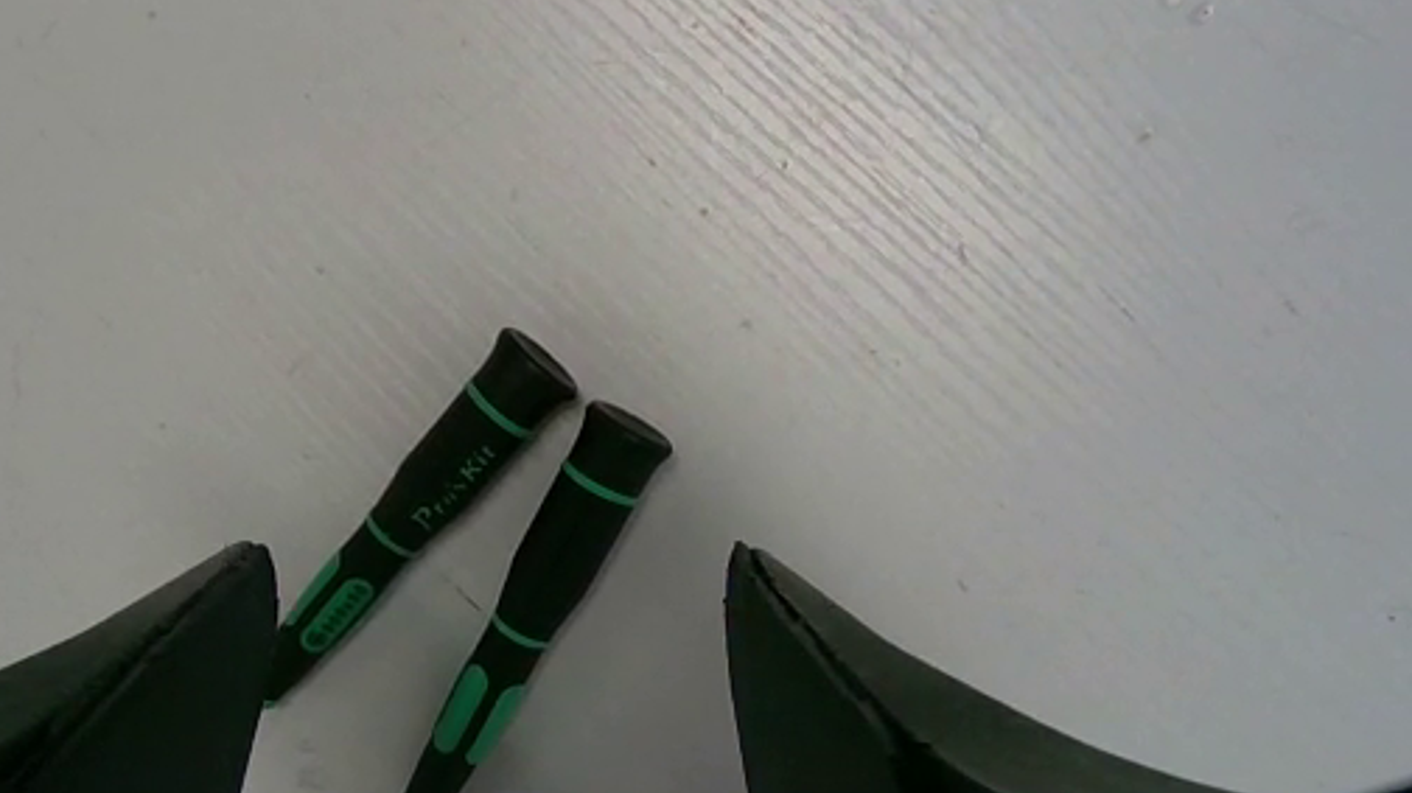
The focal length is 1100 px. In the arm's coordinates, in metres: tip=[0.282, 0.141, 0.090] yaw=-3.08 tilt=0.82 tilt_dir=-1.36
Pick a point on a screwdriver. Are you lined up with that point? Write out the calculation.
Screwdriver: at (614, 458)
Going straight down, the gripper lands at: (565, 508)
Offset right in the picture ≈ 0.010 m
Offset up in the picture ≈ 0.009 m
Picture right, in the arm's axes = (cos(yaw), sin(yaw)) = (cos(-3.08), sin(-3.08)) = (-0.998, -0.062)
Picture up, in the arm's axes = (-sin(yaw), cos(yaw)) = (0.062, -0.998)
Move = offset right × picture right + offset up × picture up = 0.010 × (-0.998, -0.062) + 0.009 × (0.062, -0.998) = (-0.009, -0.010) m
New position = tip + move = (0.282, 0.141) + (-0.009, -0.010) = (0.273, 0.131) m
Length of the move = √((-0.009)² + (-0.010)²) = 0.013 m
Lined up (within 0.02 m)? 0.013 < 0.02, so yes
